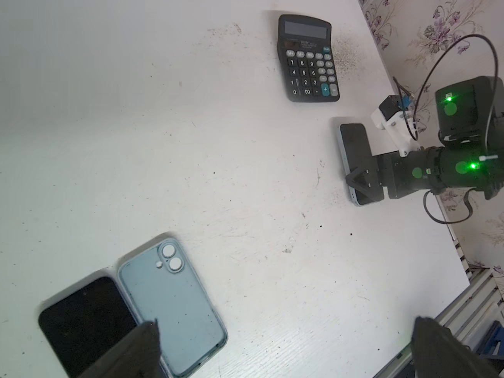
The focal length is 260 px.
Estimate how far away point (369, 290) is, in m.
0.466
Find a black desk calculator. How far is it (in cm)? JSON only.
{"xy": [304, 33], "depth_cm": 49.6}
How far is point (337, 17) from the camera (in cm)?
59.9
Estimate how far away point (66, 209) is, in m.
0.303
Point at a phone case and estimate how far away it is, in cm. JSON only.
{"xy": [158, 278], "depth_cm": 32.6}
